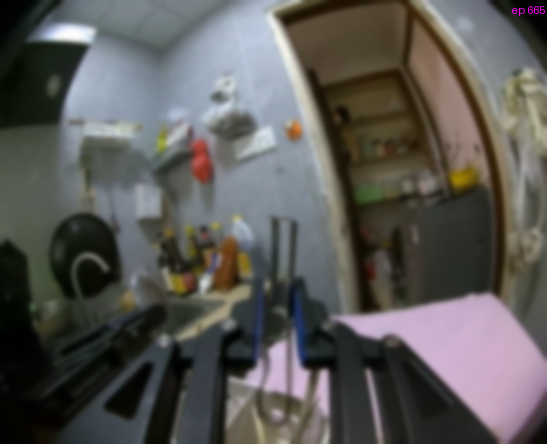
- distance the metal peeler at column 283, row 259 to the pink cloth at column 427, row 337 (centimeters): 31
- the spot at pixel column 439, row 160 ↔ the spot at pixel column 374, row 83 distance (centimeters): 95
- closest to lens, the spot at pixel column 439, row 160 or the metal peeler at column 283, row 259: metal peeler at column 283, row 259
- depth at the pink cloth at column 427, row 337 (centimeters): 24
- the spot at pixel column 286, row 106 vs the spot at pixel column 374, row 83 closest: spot at pixel column 286, row 106
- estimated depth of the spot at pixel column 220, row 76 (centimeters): 75
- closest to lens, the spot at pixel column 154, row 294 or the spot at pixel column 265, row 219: spot at pixel column 154, row 294
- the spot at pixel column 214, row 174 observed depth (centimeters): 85
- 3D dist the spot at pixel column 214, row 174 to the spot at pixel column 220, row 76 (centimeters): 48
